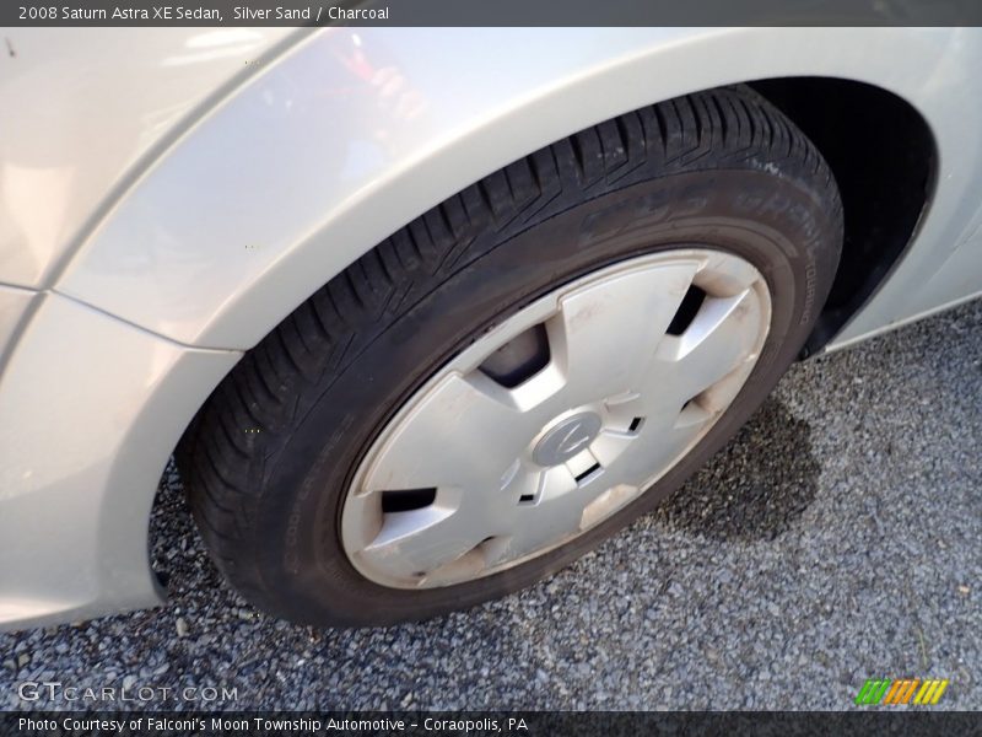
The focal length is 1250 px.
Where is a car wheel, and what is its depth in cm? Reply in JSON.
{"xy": [521, 367], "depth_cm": 107.5}
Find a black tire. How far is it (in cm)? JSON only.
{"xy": [460, 299], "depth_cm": 96.2}
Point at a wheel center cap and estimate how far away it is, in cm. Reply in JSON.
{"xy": [567, 439], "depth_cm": 114.3}
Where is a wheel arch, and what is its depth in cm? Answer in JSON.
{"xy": [446, 139], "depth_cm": 86.4}
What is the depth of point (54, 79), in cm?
81.2
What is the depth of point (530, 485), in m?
1.180
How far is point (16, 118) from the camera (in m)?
0.815
